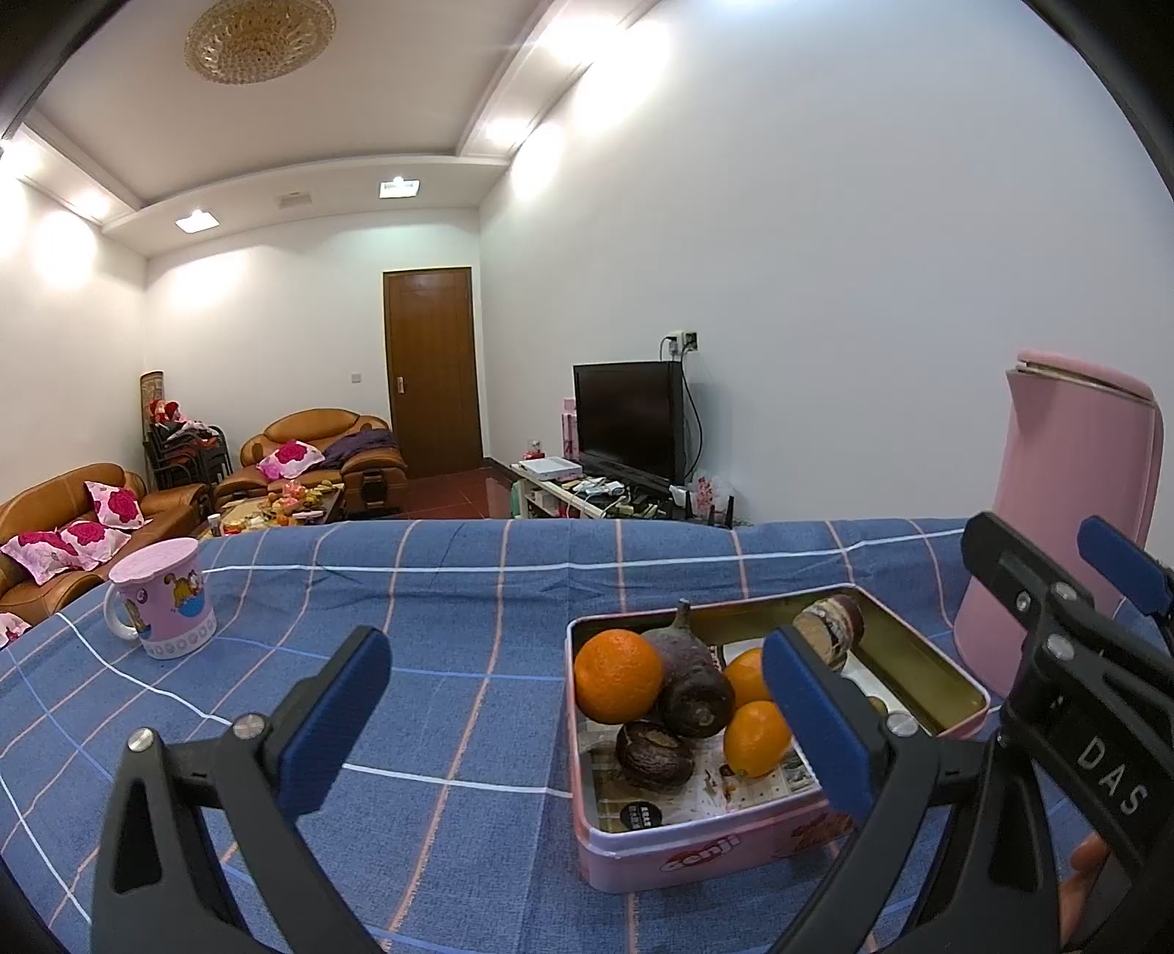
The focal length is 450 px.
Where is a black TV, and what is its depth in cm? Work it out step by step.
Pixel: (629, 405)
Endpoints: (628, 362), (633, 483)
Size in the image = √((633 − 628)² + (483 − 362)²) = 121 px
Real size ≈ 48.7 cm
Depth = focal length × real size ÷ size in the image = 450 × 48.7 ÷ 121 = 181.1 cm
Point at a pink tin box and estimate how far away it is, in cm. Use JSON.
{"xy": [719, 833], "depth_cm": 11.3}
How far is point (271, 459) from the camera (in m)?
2.864
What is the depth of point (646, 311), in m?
1.800
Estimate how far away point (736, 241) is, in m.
1.264
